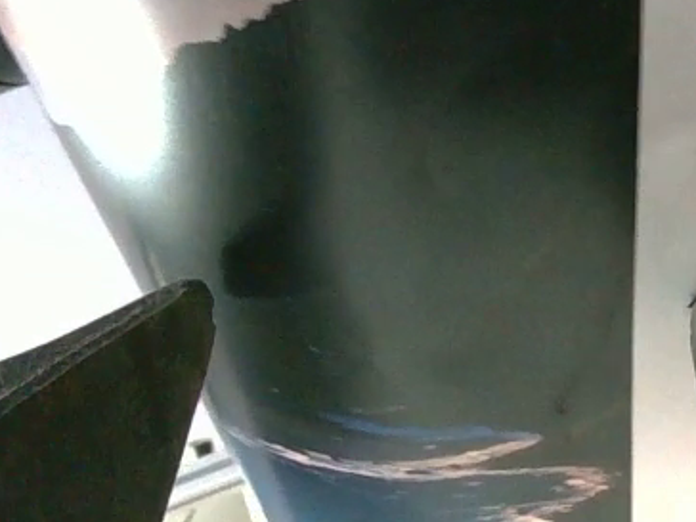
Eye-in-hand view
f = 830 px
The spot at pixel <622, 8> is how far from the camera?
102 mm
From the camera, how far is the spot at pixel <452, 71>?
112 mm
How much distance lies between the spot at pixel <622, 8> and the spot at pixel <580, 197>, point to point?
31 mm
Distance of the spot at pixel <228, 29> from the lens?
117 mm
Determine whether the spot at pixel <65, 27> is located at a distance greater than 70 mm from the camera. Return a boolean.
True
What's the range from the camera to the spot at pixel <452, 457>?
165 mm
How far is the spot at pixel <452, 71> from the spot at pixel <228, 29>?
32 mm
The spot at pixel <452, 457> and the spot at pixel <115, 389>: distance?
72 mm
